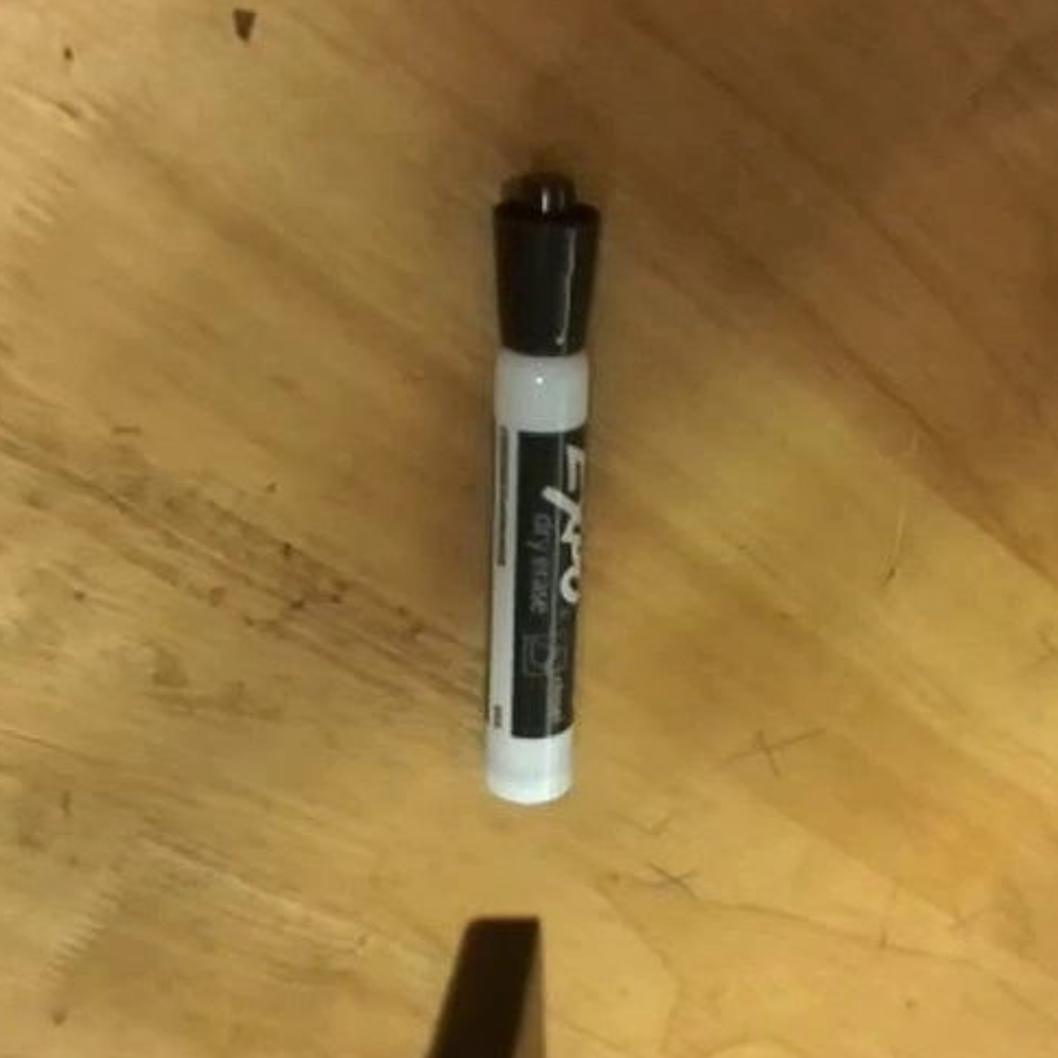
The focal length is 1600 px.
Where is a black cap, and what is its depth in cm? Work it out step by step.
Pixel: (547, 230)
Opposite edges: (547, 173), (547, 355)
Apparent size = 355 − 173 = 182 px
True size ≈ 2.9 cm
Distance = focal length × true size ÷ apparent size = 1600 × 2.9 ÷ 182 = 25.5 cm
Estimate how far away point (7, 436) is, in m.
0.285
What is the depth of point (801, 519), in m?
0.322
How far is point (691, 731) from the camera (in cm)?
34.5
